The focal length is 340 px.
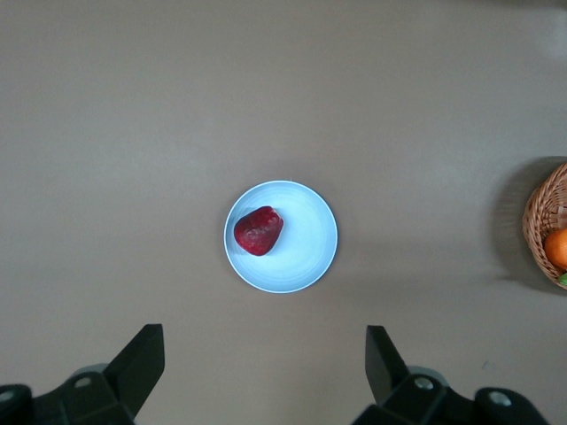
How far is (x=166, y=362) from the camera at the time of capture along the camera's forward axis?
2.093ft

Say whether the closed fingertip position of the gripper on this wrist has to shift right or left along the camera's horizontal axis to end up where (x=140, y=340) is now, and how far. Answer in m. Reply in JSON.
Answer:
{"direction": "left", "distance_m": 0.046}

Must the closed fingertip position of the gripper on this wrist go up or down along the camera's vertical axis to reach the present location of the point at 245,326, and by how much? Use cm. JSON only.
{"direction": "down", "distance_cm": 14.2}

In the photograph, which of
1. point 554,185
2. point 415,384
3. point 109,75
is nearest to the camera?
point 415,384

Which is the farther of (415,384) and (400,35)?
(400,35)

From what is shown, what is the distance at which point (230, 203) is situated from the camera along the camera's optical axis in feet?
2.044

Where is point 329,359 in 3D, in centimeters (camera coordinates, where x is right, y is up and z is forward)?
(8.0, -26.7, 63.9)

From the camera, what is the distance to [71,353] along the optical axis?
0.635 meters

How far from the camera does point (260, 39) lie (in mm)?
609

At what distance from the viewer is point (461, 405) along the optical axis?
0.102 meters

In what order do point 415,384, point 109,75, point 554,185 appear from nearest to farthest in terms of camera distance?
point 415,384, point 554,185, point 109,75

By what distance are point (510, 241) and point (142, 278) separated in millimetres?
684

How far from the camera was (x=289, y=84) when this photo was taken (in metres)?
0.613

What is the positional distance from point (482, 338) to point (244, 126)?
0.591 meters

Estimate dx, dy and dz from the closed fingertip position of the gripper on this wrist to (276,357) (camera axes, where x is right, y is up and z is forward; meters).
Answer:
(-0.007, -0.201, 0.474)

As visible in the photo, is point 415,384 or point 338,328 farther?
point 338,328

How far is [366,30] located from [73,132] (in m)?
0.558

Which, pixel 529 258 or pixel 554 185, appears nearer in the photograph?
pixel 554 185

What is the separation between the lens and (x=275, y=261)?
61.9 centimetres

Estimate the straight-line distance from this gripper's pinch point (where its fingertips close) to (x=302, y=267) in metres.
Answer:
0.456

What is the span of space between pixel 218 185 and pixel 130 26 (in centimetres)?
32.3

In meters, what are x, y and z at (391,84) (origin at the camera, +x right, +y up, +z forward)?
(0.189, 0.237, 0.615)

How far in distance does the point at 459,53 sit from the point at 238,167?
1.469ft

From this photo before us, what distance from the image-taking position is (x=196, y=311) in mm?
633

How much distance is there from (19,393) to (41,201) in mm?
645

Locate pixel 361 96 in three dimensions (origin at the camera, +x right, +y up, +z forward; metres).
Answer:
(0.134, 0.216, 0.615)

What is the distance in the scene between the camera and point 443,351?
2.097 feet
